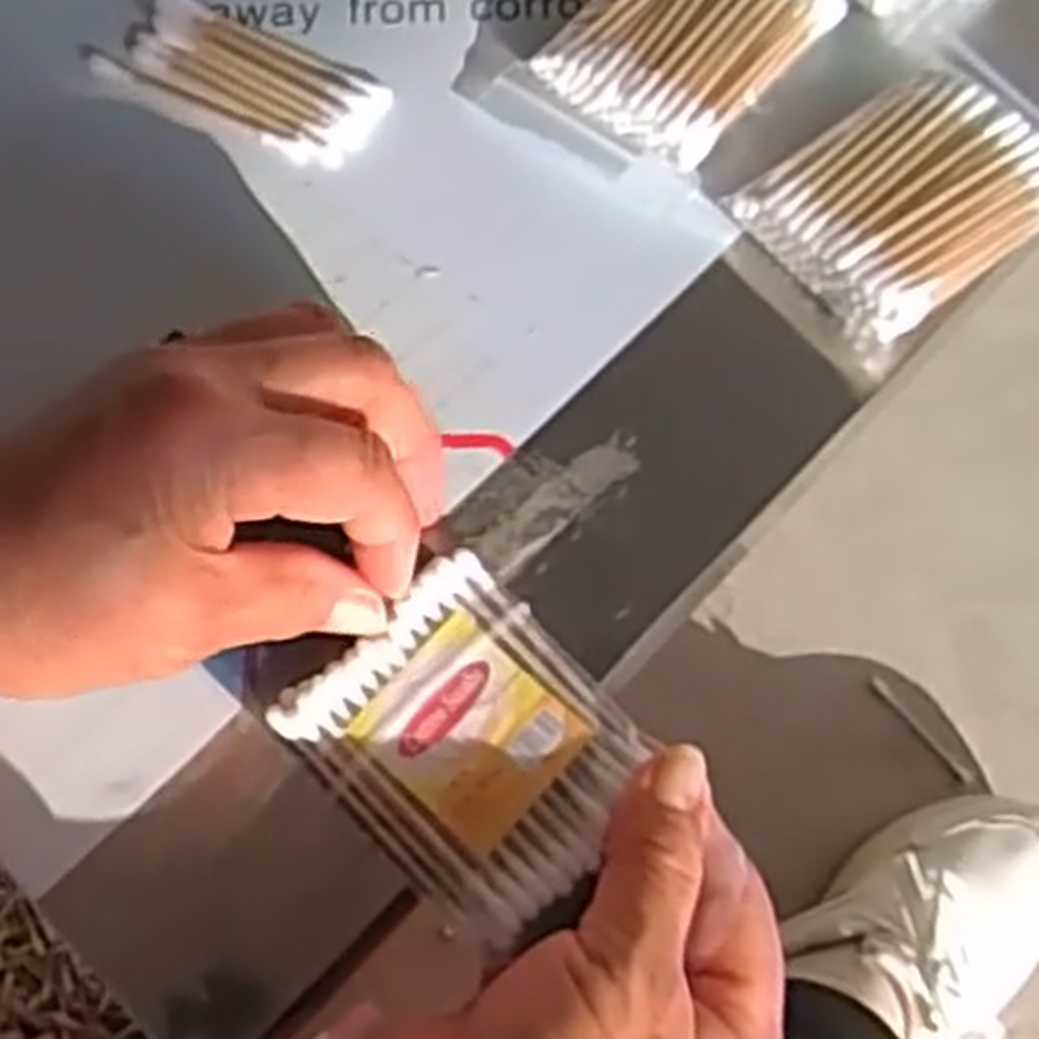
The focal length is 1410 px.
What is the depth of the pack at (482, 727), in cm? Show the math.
Edges: (359, 639), (585, 880)
Actual span ≈ 7.7 cm
Span in the image = √((585 - 359)² + (880 - 639)²) = 330 px
Depth = focal length × actual span / span in the image = 1410 × 7.7 / 330 = 32.9 cm
